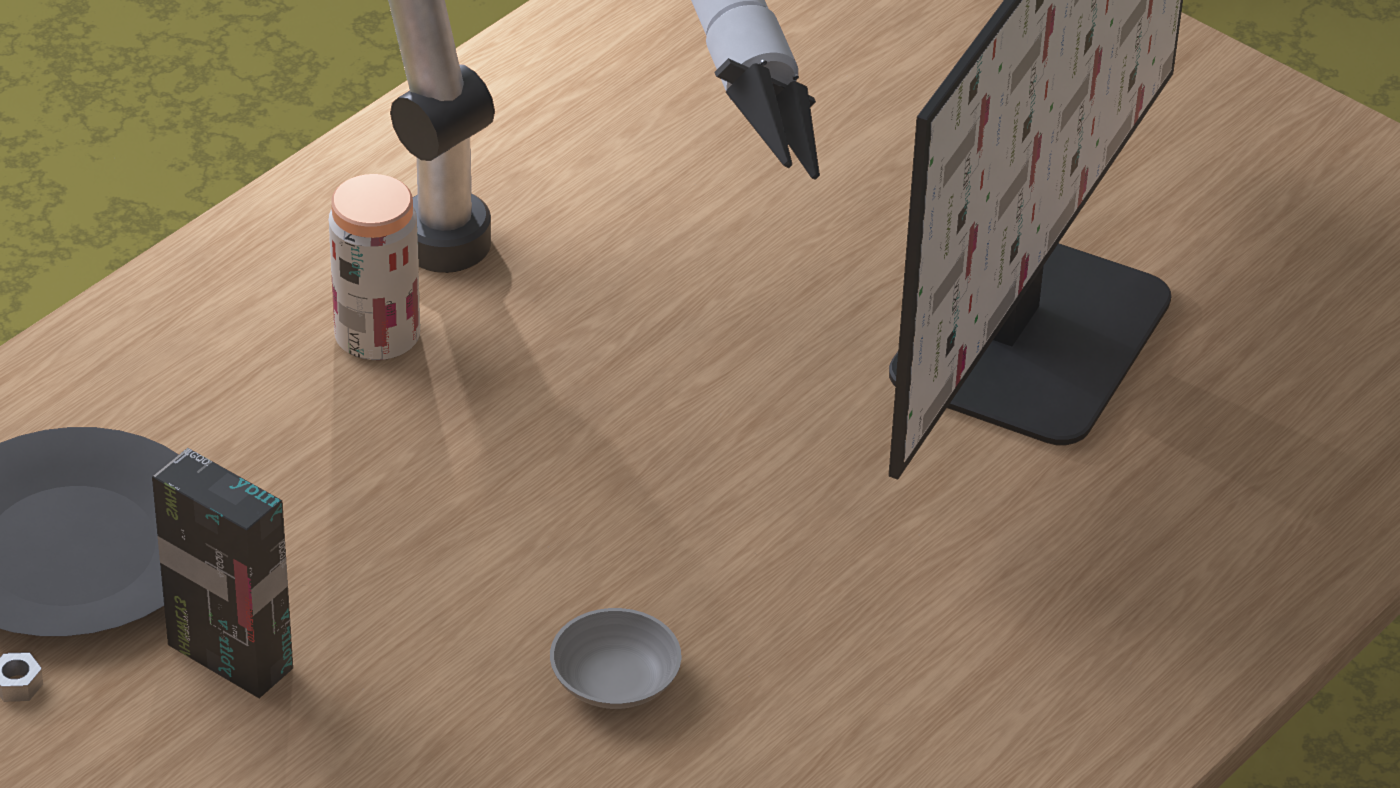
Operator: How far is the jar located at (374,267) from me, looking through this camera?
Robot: 3.09 meters.
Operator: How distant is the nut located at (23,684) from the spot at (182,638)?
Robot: 0.12 meters.
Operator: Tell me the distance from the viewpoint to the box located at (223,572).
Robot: 2.83 meters.
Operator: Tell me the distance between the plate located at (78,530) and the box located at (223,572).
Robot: 0.23 meters.
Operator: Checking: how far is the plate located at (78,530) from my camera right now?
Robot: 3.01 meters.
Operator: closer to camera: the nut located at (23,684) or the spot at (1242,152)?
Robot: The nut located at (23,684).
